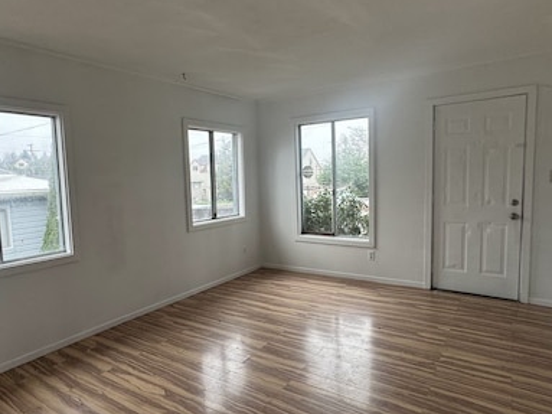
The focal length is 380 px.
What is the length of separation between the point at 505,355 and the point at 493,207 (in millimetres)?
1649

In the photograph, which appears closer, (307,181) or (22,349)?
(22,349)

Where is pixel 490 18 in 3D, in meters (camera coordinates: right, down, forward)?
(1.51, -1.33, 2.72)

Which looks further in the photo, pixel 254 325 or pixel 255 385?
pixel 254 325

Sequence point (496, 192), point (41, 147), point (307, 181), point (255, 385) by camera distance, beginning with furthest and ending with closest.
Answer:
point (307, 181) → point (496, 192) → point (41, 147) → point (255, 385)

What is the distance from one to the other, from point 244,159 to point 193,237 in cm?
136

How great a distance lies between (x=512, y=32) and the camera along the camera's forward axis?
3.03 metres

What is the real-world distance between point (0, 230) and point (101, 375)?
1336 mm

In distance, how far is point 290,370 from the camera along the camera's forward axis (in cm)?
269

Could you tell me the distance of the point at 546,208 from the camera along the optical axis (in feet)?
12.2

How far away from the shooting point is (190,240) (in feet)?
14.5

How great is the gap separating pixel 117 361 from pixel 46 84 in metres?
2.27

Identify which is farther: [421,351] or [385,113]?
[385,113]

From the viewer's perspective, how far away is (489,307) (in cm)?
376

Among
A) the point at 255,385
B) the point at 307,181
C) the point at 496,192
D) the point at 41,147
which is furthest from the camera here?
the point at 307,181

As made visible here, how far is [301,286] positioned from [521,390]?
8.39ft

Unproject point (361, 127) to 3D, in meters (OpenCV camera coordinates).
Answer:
(1.03, -0.97, 4.68)

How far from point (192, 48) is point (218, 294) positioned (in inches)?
106

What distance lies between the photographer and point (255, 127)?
5380mm

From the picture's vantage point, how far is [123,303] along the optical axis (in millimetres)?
3649

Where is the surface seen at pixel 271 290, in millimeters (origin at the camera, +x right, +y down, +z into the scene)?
(-61, 1004, 4518)

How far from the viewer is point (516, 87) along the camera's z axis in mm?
3739

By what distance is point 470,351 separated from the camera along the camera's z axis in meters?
2.91
